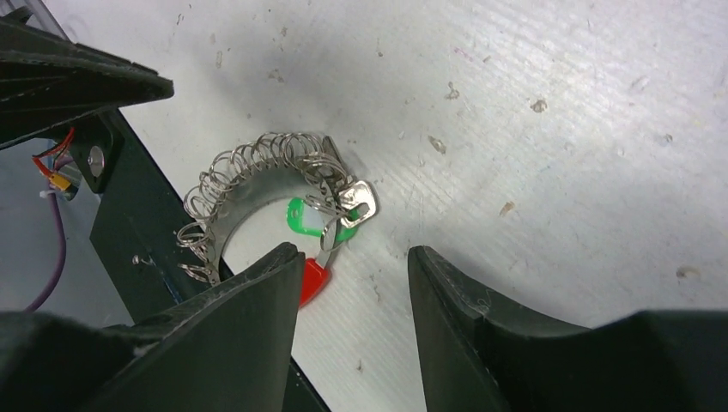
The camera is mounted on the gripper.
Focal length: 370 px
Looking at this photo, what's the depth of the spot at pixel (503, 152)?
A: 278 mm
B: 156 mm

B: 156 mm

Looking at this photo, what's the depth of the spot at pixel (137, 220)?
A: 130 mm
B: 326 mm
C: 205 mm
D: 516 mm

B: 326 mm

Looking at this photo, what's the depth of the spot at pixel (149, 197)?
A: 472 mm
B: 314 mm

B: 314 mm

